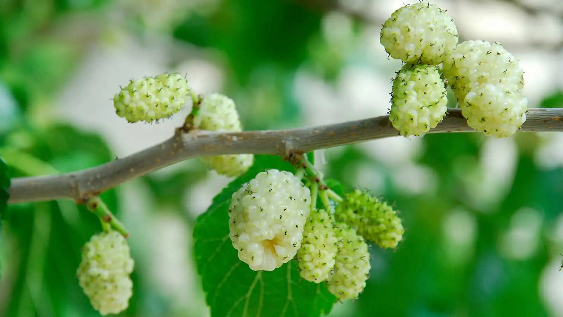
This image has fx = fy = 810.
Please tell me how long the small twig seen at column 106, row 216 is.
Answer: 0.5 in.
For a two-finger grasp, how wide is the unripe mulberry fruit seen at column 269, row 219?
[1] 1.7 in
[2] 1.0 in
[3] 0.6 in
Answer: 3
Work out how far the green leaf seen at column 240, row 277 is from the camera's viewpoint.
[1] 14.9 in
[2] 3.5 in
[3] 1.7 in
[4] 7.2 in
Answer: 4
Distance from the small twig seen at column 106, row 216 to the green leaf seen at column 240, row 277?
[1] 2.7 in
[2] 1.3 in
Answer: 2
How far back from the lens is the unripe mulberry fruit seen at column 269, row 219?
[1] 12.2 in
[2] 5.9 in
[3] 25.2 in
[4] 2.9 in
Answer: 2
